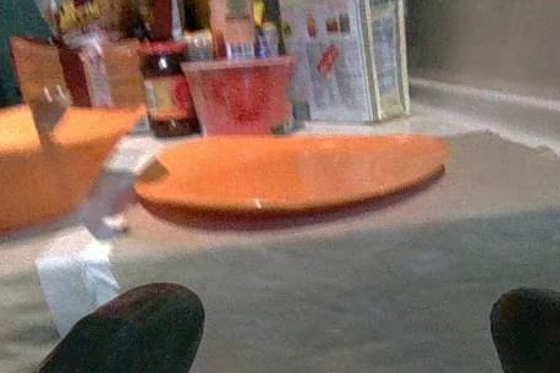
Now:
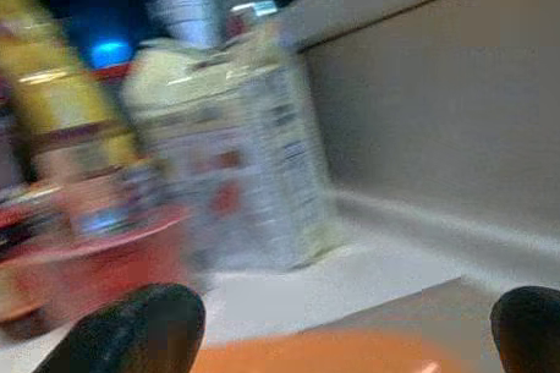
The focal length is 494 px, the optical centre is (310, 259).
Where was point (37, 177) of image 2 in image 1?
[197, 28]
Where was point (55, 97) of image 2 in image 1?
out of view
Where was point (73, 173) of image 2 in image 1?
[222, 15]
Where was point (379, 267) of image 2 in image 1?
[433, 127]
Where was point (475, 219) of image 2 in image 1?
[511, 93]
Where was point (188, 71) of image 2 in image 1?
out of view
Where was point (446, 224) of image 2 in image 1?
[491, 98]
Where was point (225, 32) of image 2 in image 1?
out of view
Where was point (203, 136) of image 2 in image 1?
[320, 6]
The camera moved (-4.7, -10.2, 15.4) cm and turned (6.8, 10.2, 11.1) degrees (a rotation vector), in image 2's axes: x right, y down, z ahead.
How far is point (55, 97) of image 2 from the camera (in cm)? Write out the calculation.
In image 1: out of view, so can't triangulate
Depth ≈ 44.0 cm
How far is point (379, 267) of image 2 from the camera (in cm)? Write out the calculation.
In image 1: (433, 127)
Lens distortion: small
Corrected for the turn = (433, 127) rotated by (-6.8, -10.2, -11.1) degrees = (321, 179)
Parallax in y = 179 - 267 = -88 px
Pixels from centre = 179 - 259 = -80 px
Depth = (focal length * move down - pixels from centre * move ahead) / parallax = (494 * (-10.2) - (-80) * 15.4) / (-88) = (-5038.8 - (-1232)) / (-88) = -3806.8 / (-88) = 43.3 cm
